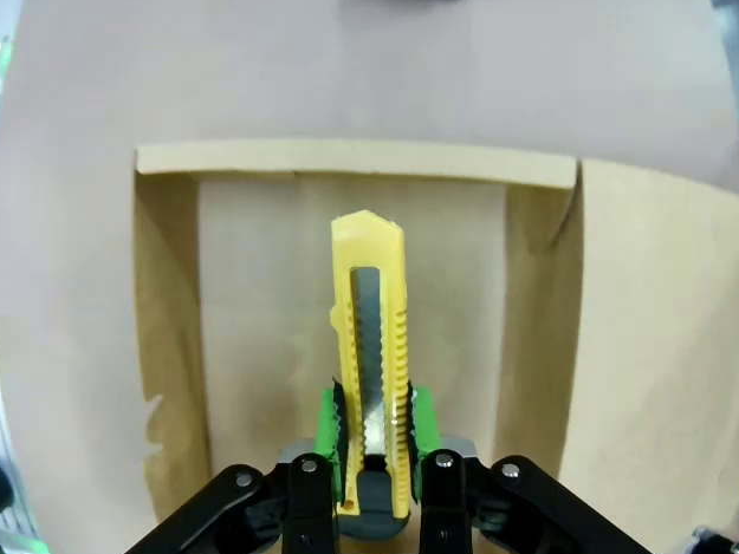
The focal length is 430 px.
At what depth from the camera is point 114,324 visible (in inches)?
9.35

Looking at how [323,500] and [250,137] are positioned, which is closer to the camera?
[323,500]

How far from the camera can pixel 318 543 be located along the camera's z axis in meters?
0.077

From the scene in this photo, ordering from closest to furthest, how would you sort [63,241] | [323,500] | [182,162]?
[323,500]
[182,162]
[63,241]

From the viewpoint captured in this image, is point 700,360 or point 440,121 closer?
point 700,360

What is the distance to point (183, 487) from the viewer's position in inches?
7.41

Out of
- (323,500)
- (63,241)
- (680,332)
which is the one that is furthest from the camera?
(63,241)

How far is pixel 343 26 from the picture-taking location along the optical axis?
237 mm

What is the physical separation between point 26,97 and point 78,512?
1.039 feet

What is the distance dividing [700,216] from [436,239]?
149 millimetres

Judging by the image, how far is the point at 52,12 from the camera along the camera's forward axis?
0.730 feet

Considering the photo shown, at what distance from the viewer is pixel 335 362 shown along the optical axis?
0.245 metres

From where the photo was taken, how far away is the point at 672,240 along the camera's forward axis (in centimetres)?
16.7

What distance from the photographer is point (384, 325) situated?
0.410 ft

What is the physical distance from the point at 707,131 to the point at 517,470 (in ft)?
1.076

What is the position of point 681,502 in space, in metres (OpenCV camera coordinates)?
(0.195, 0.139, 0.189)

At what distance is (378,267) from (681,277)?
0.512 ft

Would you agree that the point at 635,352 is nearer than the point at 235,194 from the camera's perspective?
Yes

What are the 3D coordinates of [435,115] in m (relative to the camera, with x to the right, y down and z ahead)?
(0.039, -0.097, 0.242)

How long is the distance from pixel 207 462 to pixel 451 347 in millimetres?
165

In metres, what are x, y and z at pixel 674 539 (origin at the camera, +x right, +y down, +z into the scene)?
(0.205, 0.174, 0.195)

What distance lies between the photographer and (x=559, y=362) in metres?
0.179

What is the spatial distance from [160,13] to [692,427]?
0.420 meters
